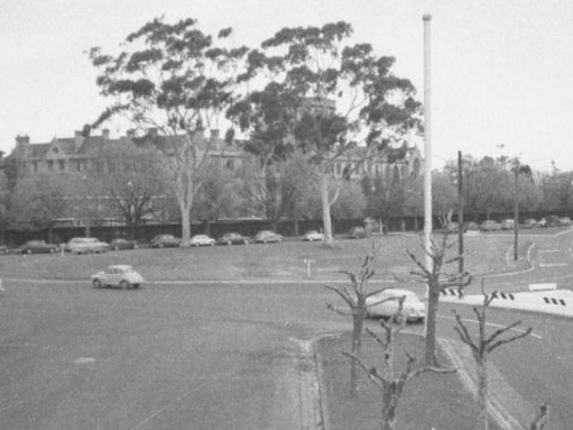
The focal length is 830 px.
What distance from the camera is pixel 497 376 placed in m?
22.9

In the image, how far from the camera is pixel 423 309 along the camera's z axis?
3360 cm

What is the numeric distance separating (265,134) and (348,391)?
43.9 m

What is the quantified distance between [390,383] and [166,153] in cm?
5760

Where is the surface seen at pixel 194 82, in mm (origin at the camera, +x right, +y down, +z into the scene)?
(-7274, -10535, 66400)

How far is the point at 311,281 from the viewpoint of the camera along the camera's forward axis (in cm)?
5197

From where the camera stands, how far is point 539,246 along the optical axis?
78.7 metres

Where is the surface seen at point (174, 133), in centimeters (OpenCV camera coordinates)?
(-897, -659, 6725)

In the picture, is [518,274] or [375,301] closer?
[375,301]

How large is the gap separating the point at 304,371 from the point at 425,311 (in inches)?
452

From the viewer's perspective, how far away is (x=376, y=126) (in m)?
62.6

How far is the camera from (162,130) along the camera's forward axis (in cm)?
6722

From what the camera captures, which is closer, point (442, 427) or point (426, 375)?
point (442, 427)

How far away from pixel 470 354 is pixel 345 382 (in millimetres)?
5864

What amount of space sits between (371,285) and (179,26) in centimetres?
3022

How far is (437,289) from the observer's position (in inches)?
843

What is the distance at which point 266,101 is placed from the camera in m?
63.1

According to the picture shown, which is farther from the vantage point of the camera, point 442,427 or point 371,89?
point 371,89

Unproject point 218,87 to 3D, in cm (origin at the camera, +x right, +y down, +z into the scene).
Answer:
(-544, -1025, 6684)

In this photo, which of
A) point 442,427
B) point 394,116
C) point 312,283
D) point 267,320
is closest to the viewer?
point 442,427

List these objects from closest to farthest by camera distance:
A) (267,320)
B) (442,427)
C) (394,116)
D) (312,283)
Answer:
(442,427) → (267,320) → (312,283) → (394,116)

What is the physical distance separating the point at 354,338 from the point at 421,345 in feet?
22.9

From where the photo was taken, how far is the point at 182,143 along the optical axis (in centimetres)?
7376
